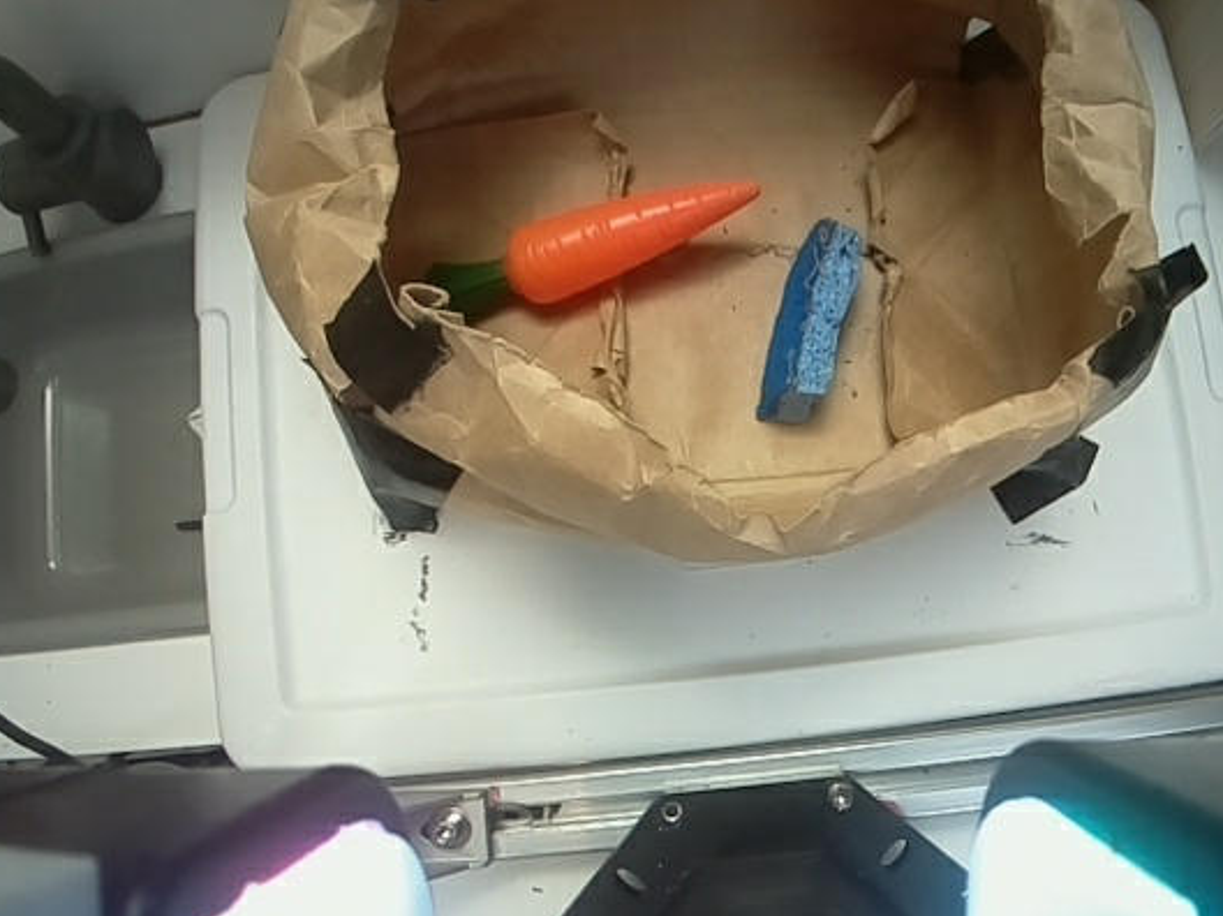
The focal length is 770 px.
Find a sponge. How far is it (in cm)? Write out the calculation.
Position in the image: (810, 320)
Endpoints: (785, 422), (839, 223)
Apparent span = sqrt((839 - 785)**2 + (422 - 223)**2) = 206 px
True span ~ 7.7 cm
Distance = focal length * true span / apparent span = 770 * 7.7 / 206 = 28.8 cm
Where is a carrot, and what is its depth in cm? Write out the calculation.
Position in the image: (627, 237)
Endpoints: (585, 209), (610, 279)
Apparent span = sqrt((610 - 585)**2 + (279 - 209)**2) = 74 px
True span ~ 2.6 cm
Distance = focal length * true span / apparent span = 770 * 2.6 / 74 = 27.1 cm
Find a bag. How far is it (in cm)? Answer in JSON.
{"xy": [664, 477], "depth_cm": 17.0}
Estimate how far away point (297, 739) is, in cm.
29.5
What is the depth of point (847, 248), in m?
0.283
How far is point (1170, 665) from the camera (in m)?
0.284
